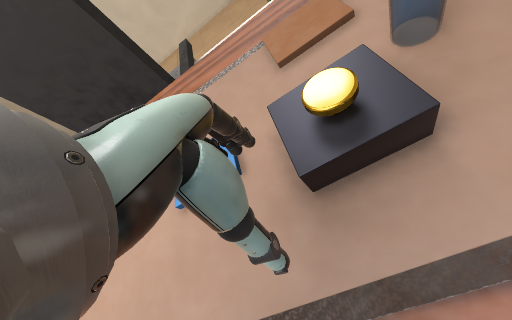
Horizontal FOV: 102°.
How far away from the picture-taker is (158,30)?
3.02 m

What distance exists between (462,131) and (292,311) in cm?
30.1

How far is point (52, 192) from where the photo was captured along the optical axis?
38 millimetres

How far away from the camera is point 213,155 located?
92 mm

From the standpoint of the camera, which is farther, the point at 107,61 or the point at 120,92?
the point at 120,92

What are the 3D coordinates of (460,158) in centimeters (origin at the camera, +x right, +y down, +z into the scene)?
(23.6, -0.2, 24.1)

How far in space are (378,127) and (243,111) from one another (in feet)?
0.99

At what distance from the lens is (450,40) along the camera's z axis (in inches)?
12.14

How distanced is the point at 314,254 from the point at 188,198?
0.24 meters

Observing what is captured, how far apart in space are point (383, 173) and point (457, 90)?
0.14 meters

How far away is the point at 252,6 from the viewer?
100.61 inches

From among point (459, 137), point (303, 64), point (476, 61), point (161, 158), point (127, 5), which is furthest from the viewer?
point (127, 5)

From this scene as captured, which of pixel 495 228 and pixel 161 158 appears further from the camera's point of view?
pixel 495 228

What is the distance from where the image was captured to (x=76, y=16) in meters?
0.67

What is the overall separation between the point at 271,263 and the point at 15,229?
4.97 inches

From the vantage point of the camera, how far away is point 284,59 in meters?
0.47

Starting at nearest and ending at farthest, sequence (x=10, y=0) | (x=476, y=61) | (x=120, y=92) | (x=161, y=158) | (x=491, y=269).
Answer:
(x=161, y=158), (x=491, y=269), (x=476, y=61), (x=10, y=0), (x=120, y=92)

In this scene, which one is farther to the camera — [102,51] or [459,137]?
[102,51]

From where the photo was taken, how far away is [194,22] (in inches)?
120.24

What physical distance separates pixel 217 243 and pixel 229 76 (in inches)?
17.08

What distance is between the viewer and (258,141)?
1.358 ft

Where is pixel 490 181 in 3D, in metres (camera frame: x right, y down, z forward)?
(0.246, 0.023, 0.220)

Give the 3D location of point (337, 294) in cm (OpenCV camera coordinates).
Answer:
(9.5, 15.7, 24.4)
